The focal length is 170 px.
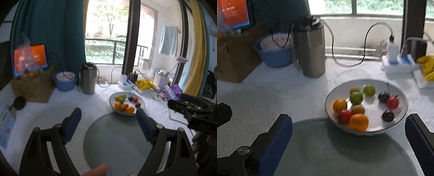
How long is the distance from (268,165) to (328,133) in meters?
0.26

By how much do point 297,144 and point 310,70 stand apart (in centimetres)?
23.9

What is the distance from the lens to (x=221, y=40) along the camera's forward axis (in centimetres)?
46.1

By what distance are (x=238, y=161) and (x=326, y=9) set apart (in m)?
2.17

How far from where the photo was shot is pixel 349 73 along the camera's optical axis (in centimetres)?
51.9

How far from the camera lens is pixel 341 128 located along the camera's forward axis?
0.35 metres

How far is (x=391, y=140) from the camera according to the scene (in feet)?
1.00

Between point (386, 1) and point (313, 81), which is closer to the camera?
point (313, 81)

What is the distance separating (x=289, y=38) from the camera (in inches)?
22.96

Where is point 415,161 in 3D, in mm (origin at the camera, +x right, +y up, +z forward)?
(154, -135, 257)

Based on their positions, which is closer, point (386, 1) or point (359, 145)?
point (359, 145)

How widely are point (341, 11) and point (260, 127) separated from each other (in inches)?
75.52

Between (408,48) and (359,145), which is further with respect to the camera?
(408,48)

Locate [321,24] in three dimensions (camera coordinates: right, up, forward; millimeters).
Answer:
(-13, 169, 444)

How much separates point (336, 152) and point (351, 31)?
1.85 meters

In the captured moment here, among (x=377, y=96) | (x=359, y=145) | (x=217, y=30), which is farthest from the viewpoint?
(x=217, y=30)

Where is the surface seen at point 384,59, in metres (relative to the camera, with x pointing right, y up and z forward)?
(0.185, 0.088, 0.514)

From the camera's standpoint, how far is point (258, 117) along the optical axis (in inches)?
15.72

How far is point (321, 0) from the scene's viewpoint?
6.342ft

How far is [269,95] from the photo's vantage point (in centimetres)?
46.5

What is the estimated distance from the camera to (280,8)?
23.11 inches

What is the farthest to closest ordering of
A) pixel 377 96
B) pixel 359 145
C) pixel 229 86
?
pixel 229 86 → pixel 377 96 → pixel 359 145

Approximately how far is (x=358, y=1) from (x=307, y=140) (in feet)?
6.26
